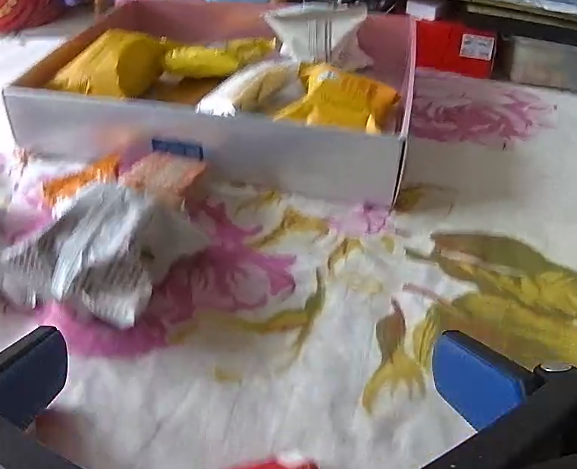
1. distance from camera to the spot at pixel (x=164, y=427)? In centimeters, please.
about 20.6 cm
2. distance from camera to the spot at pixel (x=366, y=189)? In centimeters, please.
about 30.5 cm
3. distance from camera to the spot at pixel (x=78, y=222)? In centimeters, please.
about 23.2 cm
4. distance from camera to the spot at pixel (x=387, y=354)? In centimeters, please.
about 23.8 cm
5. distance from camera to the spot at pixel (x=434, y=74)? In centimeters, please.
about 45.0 cm
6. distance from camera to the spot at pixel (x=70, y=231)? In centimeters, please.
about 23.0 cm
